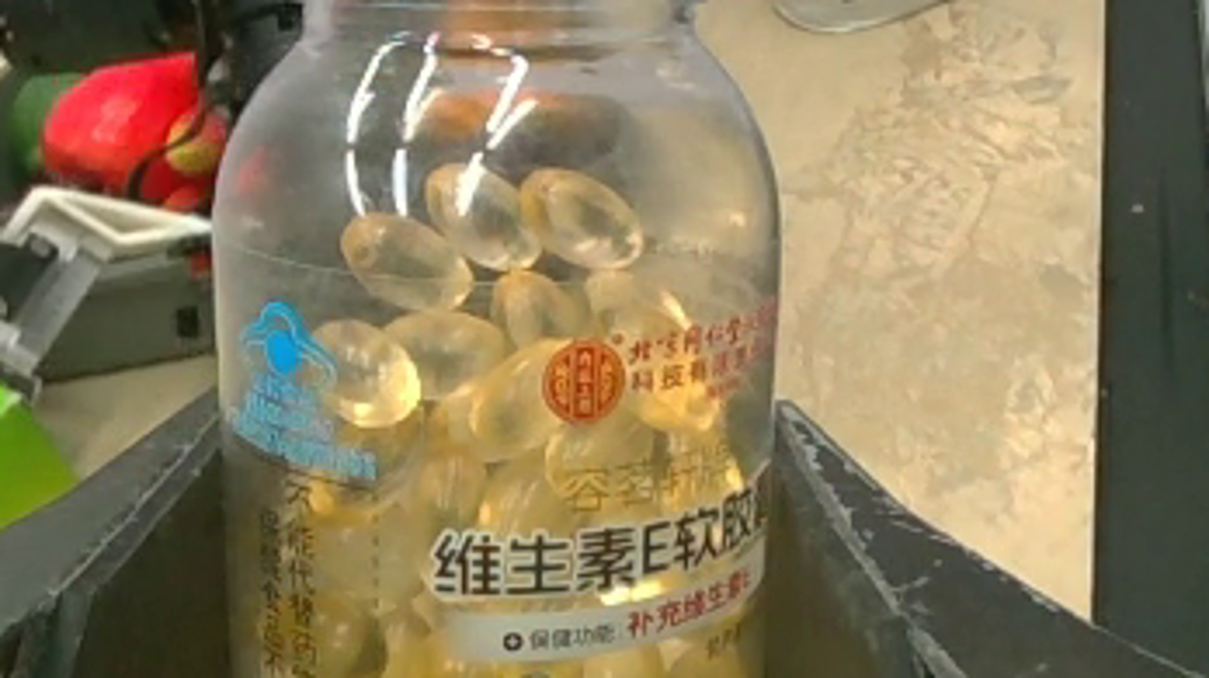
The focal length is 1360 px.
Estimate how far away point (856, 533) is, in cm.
10.3
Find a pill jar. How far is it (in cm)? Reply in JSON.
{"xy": [495, 248], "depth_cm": 10.5}
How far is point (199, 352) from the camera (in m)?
0.57
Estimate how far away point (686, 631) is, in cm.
11.3
